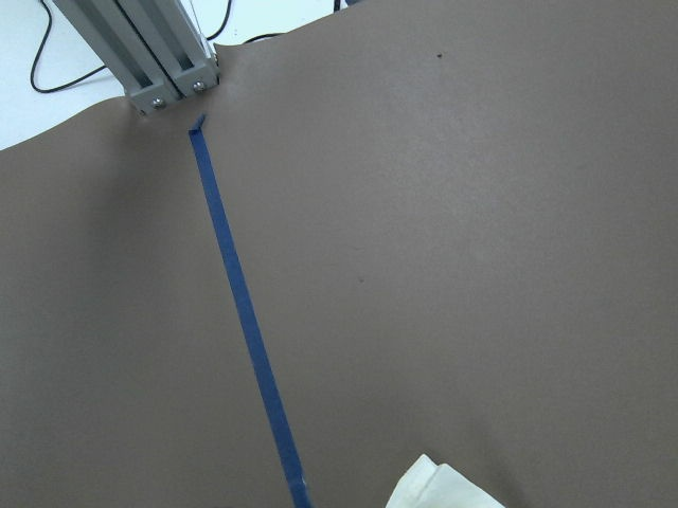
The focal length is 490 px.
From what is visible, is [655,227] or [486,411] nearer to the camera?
[486,411]

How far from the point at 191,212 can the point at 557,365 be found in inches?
9.82

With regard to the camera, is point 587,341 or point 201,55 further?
point 201,55

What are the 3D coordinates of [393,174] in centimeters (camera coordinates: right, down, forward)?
(3.5, -5.2, 32.4)

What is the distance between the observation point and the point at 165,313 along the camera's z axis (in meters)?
0.314

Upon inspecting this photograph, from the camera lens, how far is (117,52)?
0.319 meters

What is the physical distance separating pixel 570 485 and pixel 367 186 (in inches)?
8.01

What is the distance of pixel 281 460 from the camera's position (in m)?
0.269

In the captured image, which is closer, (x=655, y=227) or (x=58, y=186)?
(x=655, y=227)

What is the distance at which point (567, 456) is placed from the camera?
0.247 meters

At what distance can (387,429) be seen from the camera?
0.875 feet

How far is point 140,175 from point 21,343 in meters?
0.138

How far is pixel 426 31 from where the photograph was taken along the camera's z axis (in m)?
0.364

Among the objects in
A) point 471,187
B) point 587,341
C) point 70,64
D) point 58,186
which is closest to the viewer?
point 587,341

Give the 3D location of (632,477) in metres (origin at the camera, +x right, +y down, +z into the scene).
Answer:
(0.144, 0.111, 0.239)

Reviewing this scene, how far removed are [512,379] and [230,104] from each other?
272 millimetres

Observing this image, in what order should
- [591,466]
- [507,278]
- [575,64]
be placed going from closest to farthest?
1. [591,466]
2. [507,278]
3. [575,64]

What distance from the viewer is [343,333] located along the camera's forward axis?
0.290m

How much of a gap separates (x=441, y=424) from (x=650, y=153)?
8.22 inches

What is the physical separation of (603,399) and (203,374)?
0.222m

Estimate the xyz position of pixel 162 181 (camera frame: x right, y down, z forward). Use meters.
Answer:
(-0.128, -0.051, 0.353)

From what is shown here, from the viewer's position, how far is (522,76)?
1.103 ft

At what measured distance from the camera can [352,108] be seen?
35.0 centimetres
